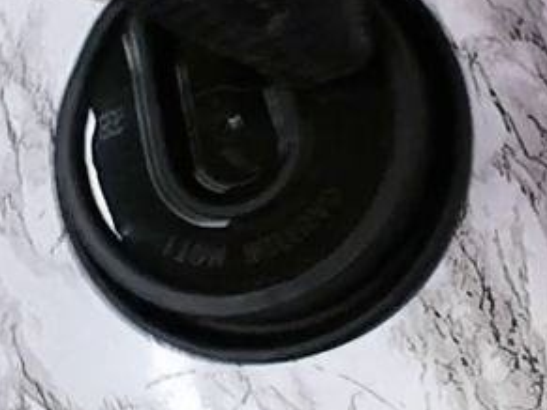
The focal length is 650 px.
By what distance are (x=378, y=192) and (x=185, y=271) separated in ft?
0.12

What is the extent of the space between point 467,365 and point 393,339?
2.8 centimetres

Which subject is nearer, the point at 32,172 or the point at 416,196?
the point at 416,196

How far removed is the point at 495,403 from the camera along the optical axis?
0.21 meters

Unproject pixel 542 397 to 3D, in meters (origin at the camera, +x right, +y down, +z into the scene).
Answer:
(0.093, 0.068, 0.206)

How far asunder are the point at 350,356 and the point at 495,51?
4.78 inches

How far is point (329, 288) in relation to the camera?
10.9cm

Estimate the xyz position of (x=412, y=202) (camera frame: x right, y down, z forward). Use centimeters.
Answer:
(2.4, 0.0, 11.1)

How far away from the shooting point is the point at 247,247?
0.371 ft

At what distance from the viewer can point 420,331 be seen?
0.721ft

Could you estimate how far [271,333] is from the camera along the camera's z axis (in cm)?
11.6

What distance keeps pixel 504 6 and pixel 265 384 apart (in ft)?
0.54

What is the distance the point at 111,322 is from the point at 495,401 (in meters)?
0.15

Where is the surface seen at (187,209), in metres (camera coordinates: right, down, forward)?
(-0.016, 0.001, 0.118)

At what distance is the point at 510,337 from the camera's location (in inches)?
8.32

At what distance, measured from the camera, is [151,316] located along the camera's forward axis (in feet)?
0.39

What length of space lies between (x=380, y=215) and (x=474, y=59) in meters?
0.14

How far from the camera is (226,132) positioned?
0.393 ft

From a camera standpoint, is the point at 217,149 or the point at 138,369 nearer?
the point at 217,149

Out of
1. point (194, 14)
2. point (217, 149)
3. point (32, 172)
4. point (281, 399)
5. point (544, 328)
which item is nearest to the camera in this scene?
point (194, 14)

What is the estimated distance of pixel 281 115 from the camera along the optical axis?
116mm

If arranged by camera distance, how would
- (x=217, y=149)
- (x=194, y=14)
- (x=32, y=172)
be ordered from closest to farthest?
1. (x=194, y=14)
2. (x=217, y=149)
3. (x=32, y=172)

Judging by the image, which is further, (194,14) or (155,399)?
(155,399)
